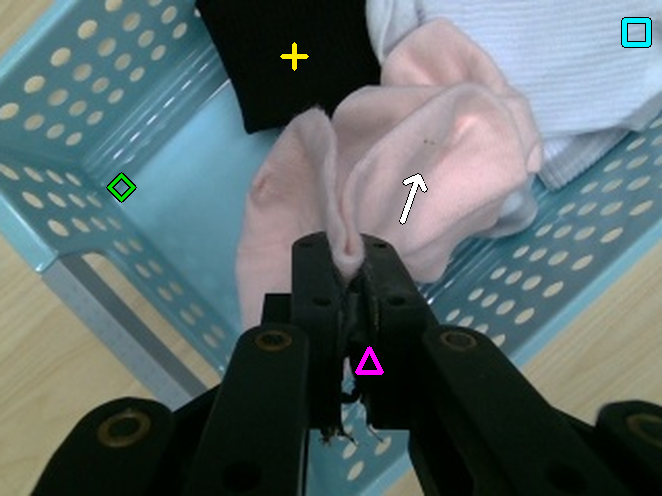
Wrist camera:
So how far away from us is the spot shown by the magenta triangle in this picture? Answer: About 8.5 cm.
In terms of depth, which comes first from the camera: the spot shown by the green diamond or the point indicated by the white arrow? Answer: The point indicated by the white arrow.
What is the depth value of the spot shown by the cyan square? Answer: About 20.4 cm.
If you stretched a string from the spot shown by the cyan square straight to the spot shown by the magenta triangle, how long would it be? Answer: About 20.9 cm.
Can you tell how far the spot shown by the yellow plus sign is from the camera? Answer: About 21.0 cm.
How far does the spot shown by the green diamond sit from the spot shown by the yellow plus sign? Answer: About 11.5 cm.
